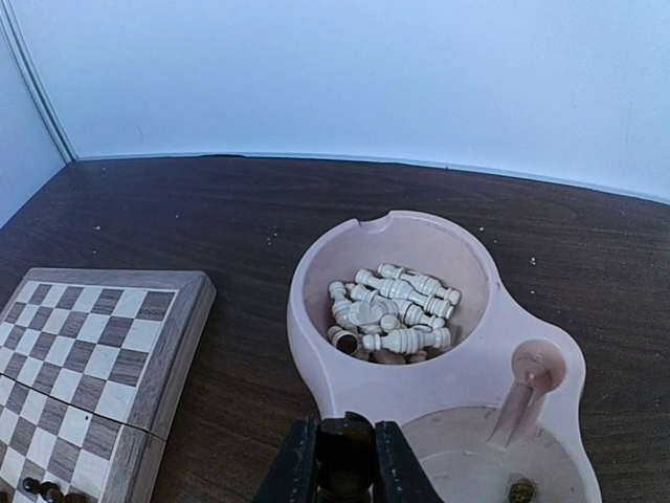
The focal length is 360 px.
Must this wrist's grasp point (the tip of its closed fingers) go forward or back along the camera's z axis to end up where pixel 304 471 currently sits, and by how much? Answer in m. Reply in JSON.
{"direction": "back", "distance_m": 0.024}

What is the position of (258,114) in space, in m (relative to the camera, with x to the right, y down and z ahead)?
(-0.114, -0.186, 0.462)

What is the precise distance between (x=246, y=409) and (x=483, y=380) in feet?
0.52

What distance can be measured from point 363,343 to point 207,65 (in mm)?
427

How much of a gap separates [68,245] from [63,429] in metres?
0.30

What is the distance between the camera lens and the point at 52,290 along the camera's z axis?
0.30 metres

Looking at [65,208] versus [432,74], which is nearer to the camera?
[432,74]

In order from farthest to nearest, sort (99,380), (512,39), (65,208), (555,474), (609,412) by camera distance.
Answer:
(65,208) → (512,39) → (99,380) → (609,412) → (555,474)

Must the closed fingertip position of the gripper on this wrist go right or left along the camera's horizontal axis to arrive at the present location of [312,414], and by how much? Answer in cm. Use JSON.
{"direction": "left", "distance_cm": 2.0}

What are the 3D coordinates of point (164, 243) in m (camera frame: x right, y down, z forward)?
(-0.197, -0.006, 0.366)

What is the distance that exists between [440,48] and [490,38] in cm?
5.7

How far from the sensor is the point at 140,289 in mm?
285

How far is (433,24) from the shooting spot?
315mm

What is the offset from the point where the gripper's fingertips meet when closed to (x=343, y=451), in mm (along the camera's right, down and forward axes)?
(-1, -5, -15)

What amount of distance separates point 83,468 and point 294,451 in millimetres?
218

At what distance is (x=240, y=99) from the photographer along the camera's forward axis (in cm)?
45.2

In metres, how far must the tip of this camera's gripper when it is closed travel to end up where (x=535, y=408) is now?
0.12

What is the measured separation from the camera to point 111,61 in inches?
18.15

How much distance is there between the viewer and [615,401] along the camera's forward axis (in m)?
0.18

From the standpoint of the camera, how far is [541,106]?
0.33 meters

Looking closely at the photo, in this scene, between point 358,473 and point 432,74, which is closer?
point 358,473

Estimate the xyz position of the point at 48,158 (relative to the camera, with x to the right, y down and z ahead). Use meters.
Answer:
(-0.690, -0.212, 0.625)

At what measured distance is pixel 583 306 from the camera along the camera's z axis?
9.47 inches

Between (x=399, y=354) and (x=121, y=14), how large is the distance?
59.6cm

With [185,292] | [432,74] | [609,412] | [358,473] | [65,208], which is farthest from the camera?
[65,208]

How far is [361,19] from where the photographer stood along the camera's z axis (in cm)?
33.5

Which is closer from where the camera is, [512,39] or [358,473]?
[358,473]
